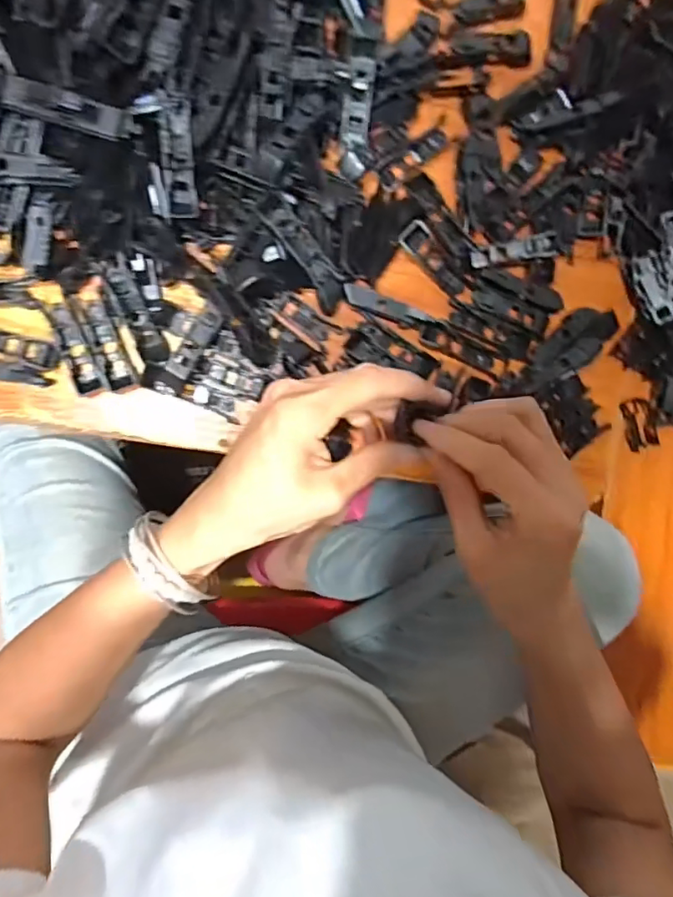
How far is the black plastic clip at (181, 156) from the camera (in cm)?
33.1
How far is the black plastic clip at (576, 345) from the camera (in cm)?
39.9
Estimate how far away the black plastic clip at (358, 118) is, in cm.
36.1
